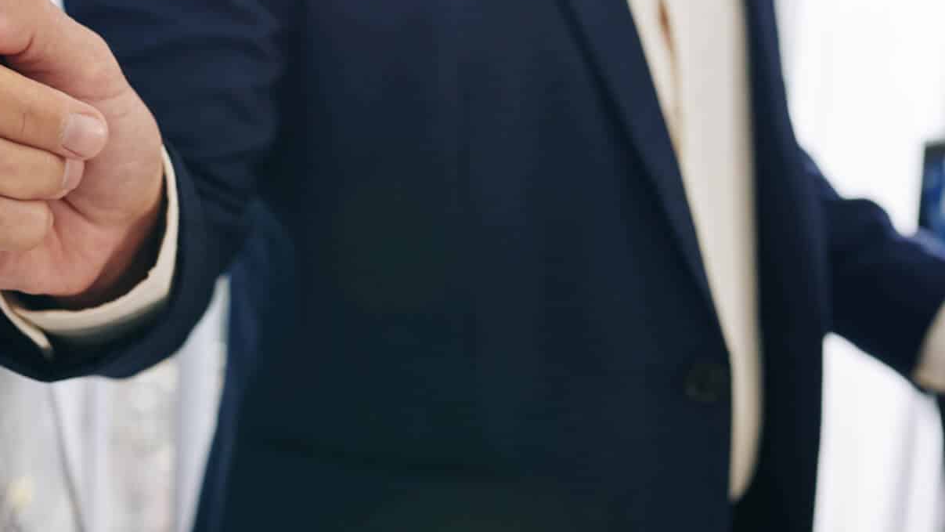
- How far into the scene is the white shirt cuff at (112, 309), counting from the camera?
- 0.536 meters
